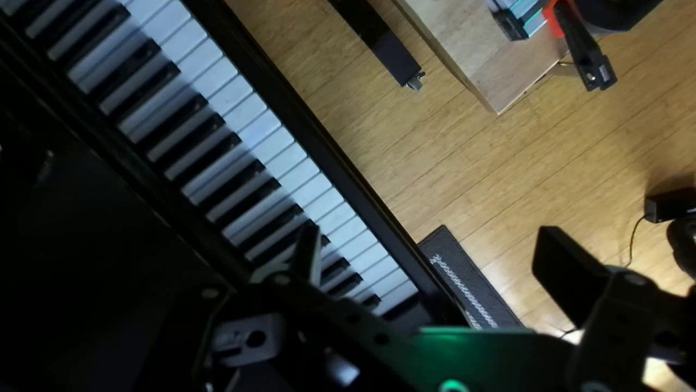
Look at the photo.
I'd like the distance from the camera to the dark mat seen at (467, 288).
1.45 metres.

Is the distance from the camera to the wooden board seen at (489, 60) greater than the distance to the point at (458, 91)?
No.

How far back is the point at (657, 162) relative to the point at (468, 354), as seen by the camera?
1.26 metres.

Distance, the wooden board seen at (489, 60) to the point at (430, 151)?
0.84 metres.

